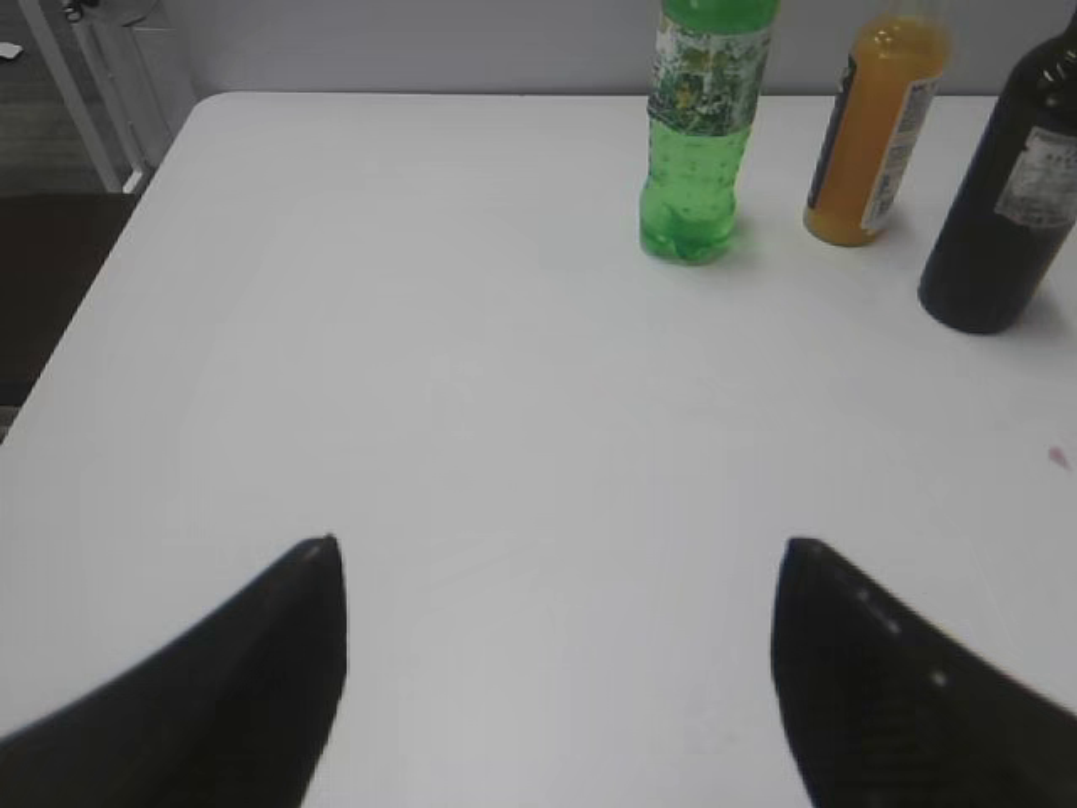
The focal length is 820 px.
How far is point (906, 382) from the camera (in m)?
0.42
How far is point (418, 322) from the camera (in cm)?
44.8
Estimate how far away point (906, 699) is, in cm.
8.1
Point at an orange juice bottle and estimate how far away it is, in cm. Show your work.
Location: (899, 58)
Edges: (836, 102), (918, 133)
Size in pixels = sqrt((918 - 836)^2 + (133 - 102)^2) = 88 px
Physical size ≈ 4.6 cm
Distance from the camera = focal length * physical size / size in pixels = 820 * 4.6 / 88 = 42.9 cm
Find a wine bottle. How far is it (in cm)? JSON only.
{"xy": [1012, 217], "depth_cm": 39.4}
